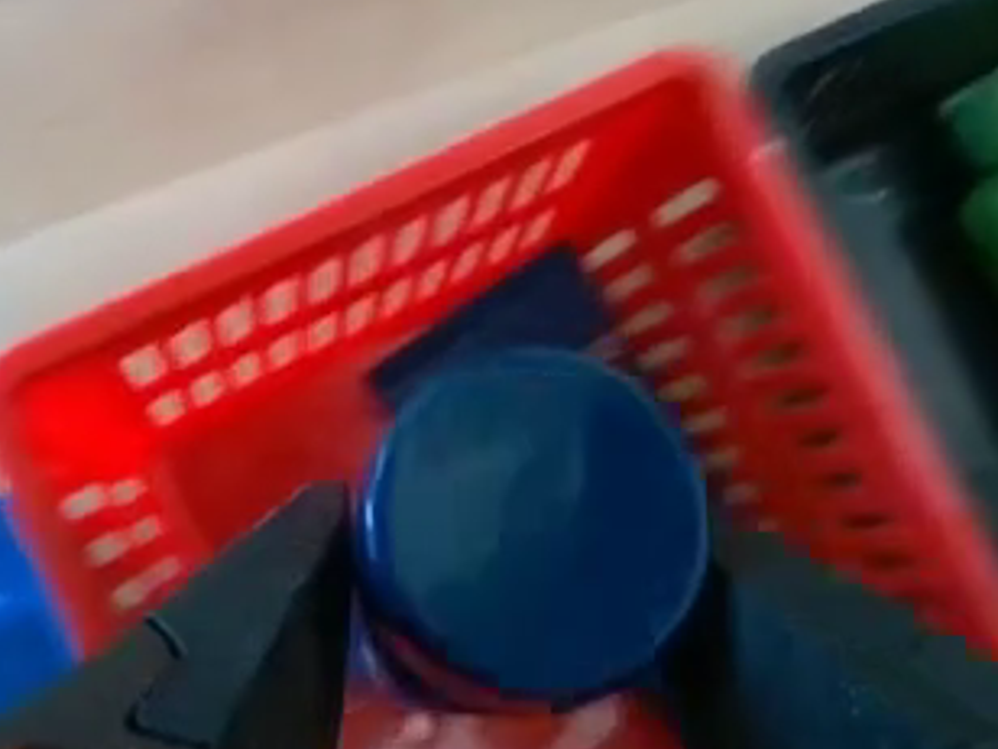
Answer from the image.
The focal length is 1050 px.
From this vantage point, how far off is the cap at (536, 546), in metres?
0.083
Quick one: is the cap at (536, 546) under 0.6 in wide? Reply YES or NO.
NO.
